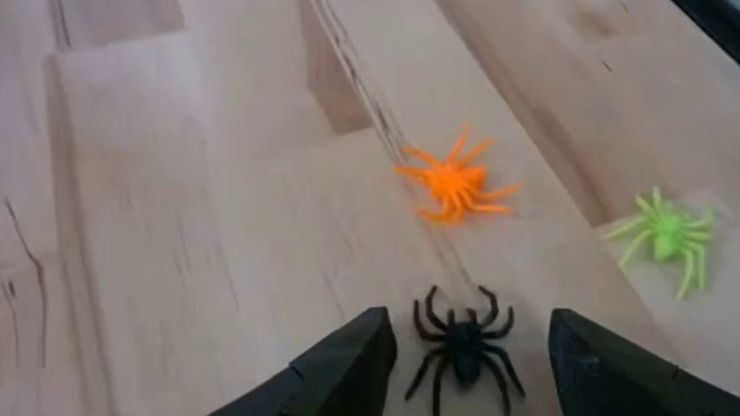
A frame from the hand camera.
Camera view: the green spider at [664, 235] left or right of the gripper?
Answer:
Relative to the end effector, the green spider at [664, 235] falls on the right.
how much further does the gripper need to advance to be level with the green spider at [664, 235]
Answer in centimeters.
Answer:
Looking down the gripper's axis, the fingertips are behind the green spider at [664, 235] by 2.9 cm.
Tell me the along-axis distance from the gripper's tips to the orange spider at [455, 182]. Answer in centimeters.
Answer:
The approach-axis offset between the TCP and the orange spider at [455, 182] is 3.3 cm.
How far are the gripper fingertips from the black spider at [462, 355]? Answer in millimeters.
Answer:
The gap from the gripper tips to the black spider at [462, 355] is around 6 mm.
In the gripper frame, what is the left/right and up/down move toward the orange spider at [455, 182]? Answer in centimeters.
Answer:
The in-plane displacement from the gripper axis to the orange spider at [455, 182] amounts to 0.4 cm left and 2.9 cm up.
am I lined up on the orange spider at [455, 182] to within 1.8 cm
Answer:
No
